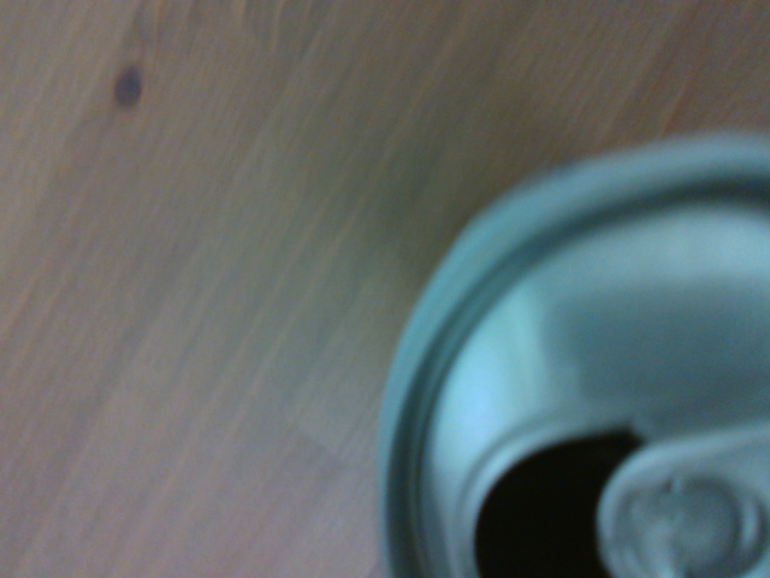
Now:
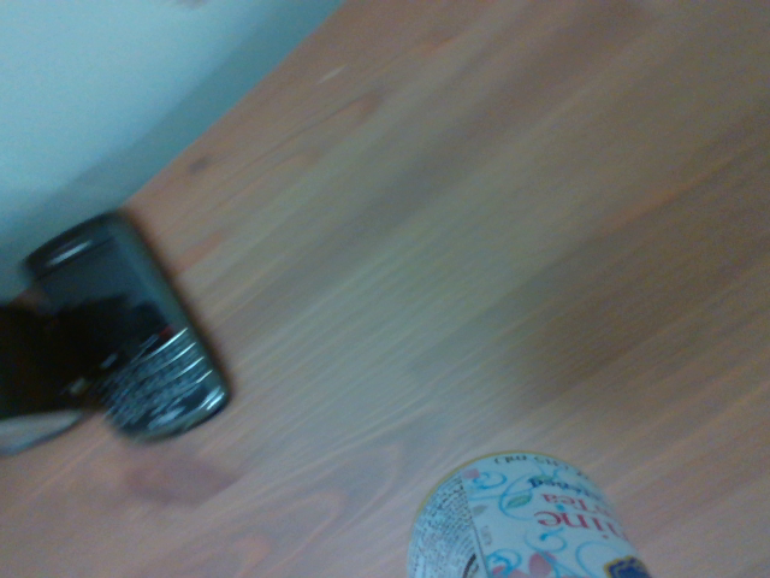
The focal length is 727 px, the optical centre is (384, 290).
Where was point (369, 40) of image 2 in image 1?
out of view
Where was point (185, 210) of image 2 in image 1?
out of view
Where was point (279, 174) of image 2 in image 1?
out of view
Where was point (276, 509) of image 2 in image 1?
out of view
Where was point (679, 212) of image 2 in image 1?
[105, 296]
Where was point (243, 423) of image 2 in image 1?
out of view
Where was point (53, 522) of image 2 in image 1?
out of view
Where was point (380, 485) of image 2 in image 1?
out of view
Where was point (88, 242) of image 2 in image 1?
out of view
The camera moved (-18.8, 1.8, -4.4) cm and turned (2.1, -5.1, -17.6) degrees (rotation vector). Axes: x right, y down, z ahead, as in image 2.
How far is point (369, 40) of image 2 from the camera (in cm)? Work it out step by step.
Same point in image 1: out of view, so can't triangulate
Depth ≈ 33.2 cm
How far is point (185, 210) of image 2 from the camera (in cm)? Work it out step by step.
Same point in image 1: out of view, so can't triangulate
Depth ≈ 36.0 cm
